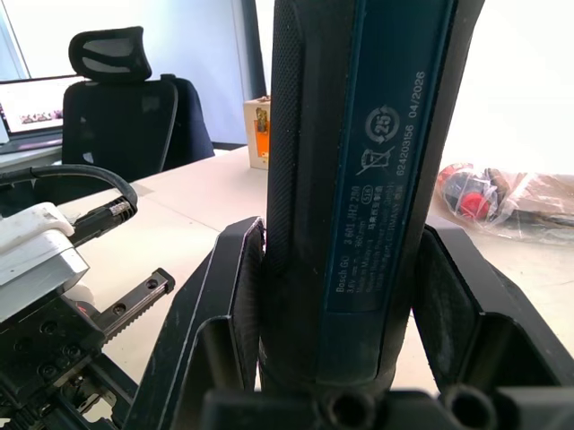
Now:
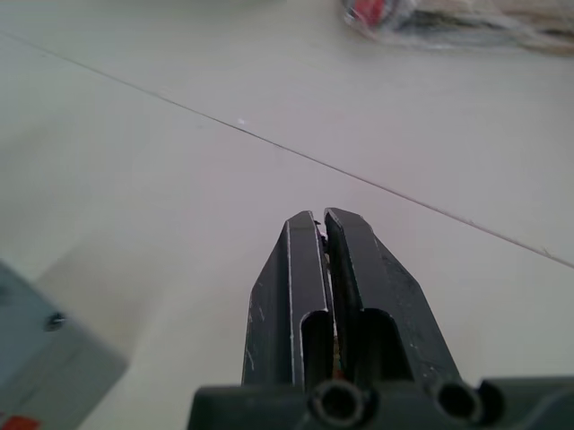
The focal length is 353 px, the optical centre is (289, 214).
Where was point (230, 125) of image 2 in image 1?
hidden
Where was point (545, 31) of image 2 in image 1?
out of view
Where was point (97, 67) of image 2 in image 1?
hidden
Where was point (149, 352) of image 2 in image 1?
out of view
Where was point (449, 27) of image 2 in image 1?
[551, 225]
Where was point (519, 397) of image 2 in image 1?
on the gripper
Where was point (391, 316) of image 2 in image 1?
on the gripper
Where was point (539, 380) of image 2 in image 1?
on the gripper
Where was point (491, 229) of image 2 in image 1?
out of view
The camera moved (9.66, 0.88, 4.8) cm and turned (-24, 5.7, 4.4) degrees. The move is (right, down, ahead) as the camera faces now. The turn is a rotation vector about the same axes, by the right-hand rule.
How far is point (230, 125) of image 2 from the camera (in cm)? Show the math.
Same point in image 1: hidden, so can't triangulate
Depth by eye ≈ 27.8 cm
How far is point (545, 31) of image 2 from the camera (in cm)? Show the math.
Same point in image 1: out of view, so can't triangulate
Depth by eye ≈ 32.2 cm
